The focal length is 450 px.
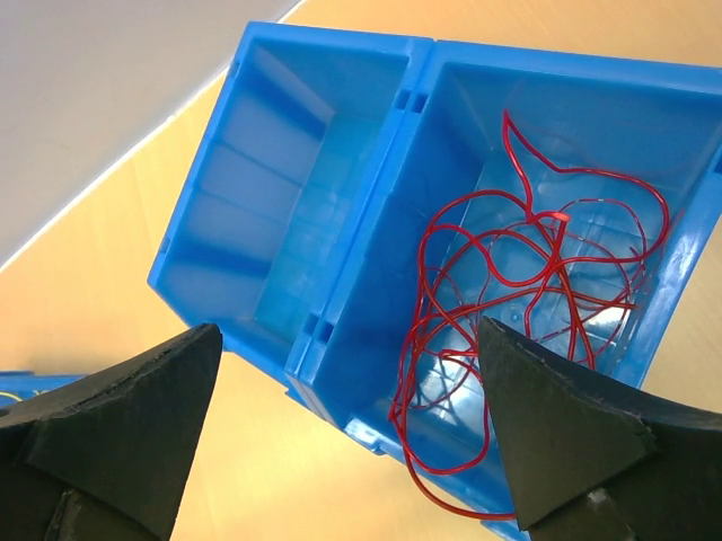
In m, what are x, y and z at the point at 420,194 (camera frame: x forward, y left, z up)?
(0.267, -0.034, 0.047)

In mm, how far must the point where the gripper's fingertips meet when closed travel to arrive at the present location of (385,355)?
156

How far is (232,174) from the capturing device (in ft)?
1.109

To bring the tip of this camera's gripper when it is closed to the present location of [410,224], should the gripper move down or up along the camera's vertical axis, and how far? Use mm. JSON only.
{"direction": "up", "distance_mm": 49}

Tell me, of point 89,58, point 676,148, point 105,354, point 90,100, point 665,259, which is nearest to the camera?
point 665,259

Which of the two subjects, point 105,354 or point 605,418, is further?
point 105,354

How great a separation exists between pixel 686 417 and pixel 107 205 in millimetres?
614

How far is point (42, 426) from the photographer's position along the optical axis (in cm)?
6.8

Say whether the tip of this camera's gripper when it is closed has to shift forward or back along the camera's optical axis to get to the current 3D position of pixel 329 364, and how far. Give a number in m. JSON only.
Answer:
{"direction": "forward", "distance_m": 0.098}

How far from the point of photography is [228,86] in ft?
1.024

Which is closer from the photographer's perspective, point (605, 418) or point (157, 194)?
point (605, 418)

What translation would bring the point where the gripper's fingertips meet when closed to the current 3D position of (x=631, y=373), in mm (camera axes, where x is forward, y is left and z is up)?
(26, -112, -21)

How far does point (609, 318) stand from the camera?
0.274 meters

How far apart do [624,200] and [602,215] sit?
0.016m

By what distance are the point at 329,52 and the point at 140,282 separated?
345 millimetres

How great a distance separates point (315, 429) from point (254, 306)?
12.3cm

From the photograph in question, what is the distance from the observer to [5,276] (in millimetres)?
637

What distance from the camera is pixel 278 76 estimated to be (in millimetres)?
335

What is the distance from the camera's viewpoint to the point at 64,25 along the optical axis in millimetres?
389

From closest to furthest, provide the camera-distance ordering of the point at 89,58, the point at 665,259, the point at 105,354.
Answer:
the point at 665,259
the point at 89,58
the point at 105,354

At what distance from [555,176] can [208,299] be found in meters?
0.277

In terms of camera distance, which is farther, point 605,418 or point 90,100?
point 90,100

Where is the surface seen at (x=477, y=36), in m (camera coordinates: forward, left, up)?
(0.352, -0.091, 0.189)

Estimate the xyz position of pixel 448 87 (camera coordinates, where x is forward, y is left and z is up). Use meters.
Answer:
(0.246, -0.047, 0.103)

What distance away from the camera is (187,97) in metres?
0.502

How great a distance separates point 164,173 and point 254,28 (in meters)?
0.257

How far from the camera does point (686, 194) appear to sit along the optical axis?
0.791 ft
